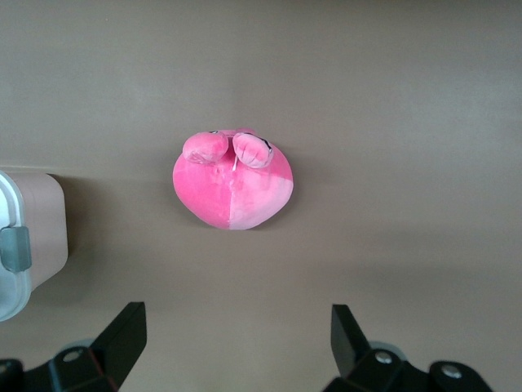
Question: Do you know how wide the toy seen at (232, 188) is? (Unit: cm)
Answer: About 18.7 cm, judging by the image.

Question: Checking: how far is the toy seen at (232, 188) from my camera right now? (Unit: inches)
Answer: The depth is 17.1 in.

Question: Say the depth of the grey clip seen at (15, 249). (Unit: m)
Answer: 0.435 m, roughly.

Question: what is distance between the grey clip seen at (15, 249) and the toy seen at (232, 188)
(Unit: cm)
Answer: That's roughly 31.5 cm.

